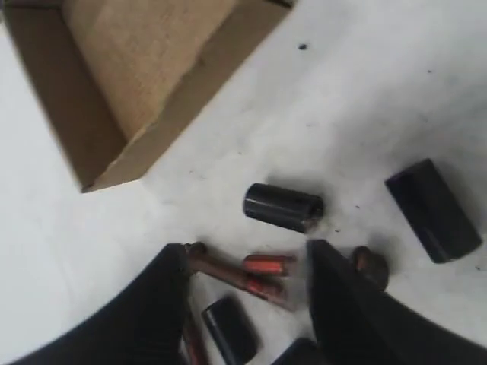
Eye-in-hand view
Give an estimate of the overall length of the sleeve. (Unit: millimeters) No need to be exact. 36
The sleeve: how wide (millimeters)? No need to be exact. 17
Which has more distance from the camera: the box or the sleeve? box
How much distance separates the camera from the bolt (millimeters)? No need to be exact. 200
